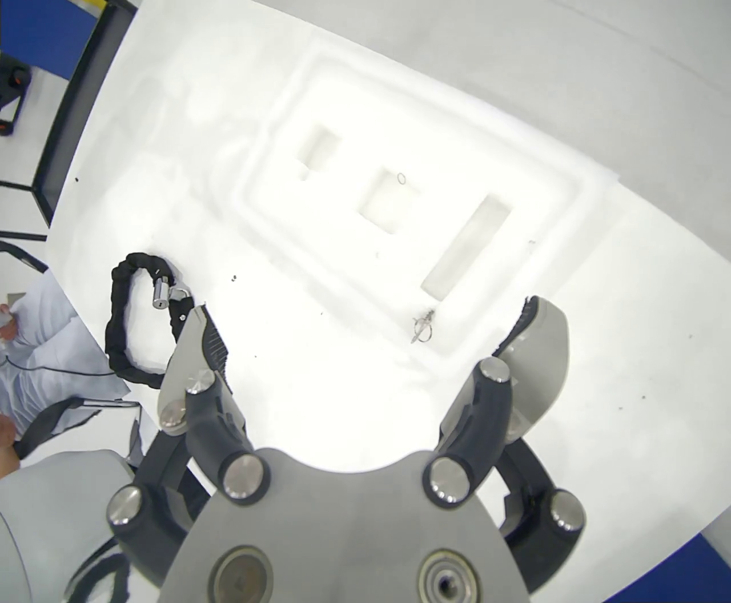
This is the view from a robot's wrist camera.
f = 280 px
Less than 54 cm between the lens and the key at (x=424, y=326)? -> Yes
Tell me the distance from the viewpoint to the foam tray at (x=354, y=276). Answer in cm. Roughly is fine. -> Around 26 cm
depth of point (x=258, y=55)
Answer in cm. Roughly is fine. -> Around 32 cm
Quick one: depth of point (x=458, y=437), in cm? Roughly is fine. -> Around 7 cm
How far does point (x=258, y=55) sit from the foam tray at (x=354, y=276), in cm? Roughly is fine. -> Around 31 cm
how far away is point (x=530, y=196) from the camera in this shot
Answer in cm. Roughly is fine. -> Around 21 cm
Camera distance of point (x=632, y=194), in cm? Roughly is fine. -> Around 21 cm
